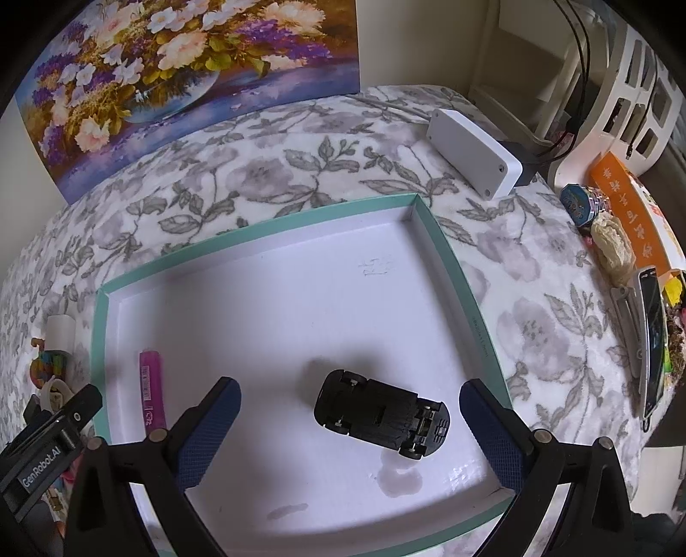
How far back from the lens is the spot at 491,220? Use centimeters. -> 21.2 centimeters
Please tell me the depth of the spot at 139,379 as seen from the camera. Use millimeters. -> 158 millimeters
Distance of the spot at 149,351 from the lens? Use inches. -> 6.6 inches
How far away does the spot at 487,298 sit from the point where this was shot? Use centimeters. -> 18.3 centimeters
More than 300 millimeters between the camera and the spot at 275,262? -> no
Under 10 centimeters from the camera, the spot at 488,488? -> no
